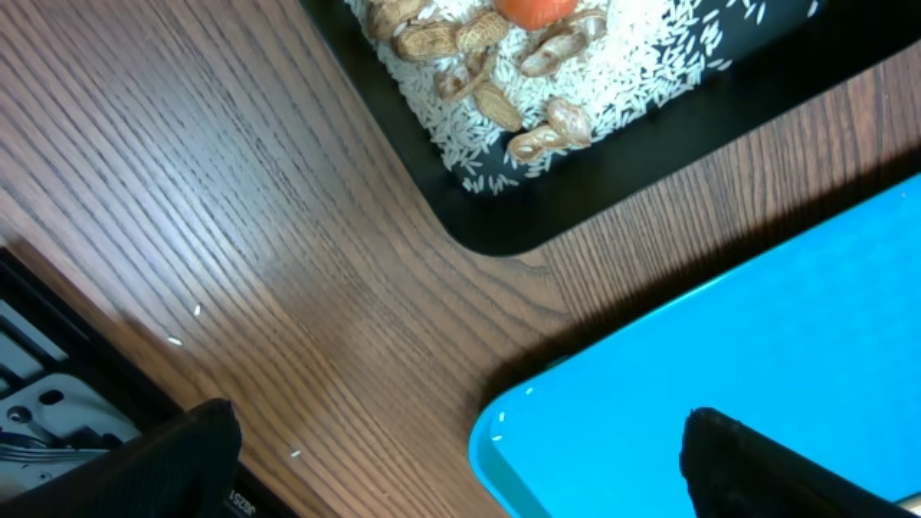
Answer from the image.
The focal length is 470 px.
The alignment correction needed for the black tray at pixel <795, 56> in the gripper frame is 12.5 centimeters to the right and 6.5 centimeters up.
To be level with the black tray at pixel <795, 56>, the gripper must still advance 11.9 centimeters.
